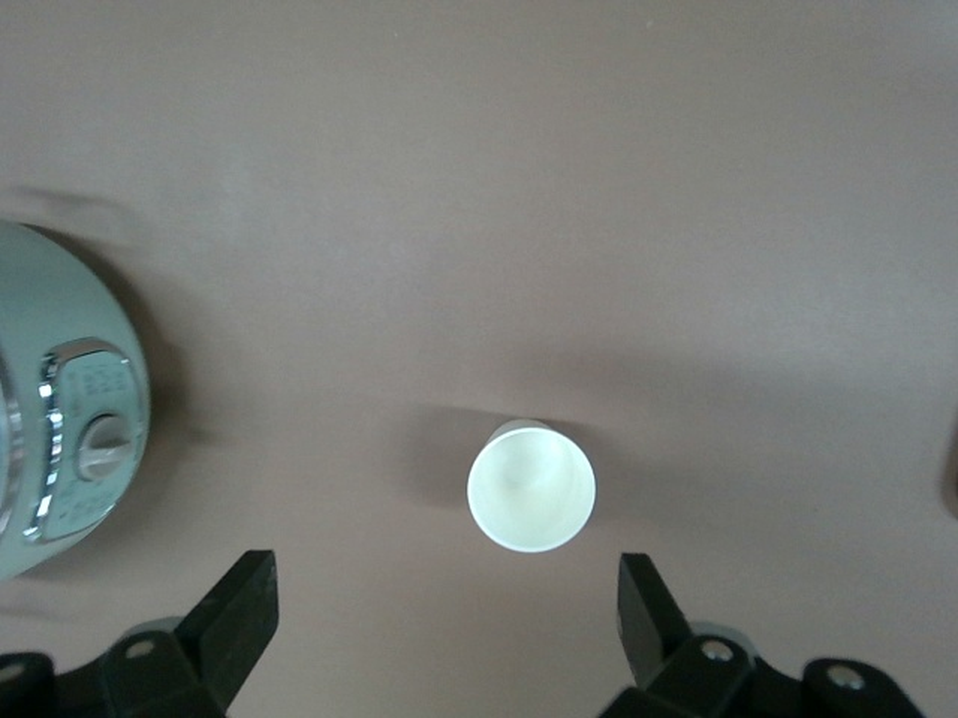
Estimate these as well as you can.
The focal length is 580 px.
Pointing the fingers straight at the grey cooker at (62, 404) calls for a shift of 0.224 m to the left and 0.027 m up.
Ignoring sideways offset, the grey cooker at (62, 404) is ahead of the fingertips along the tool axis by 0.157 m.
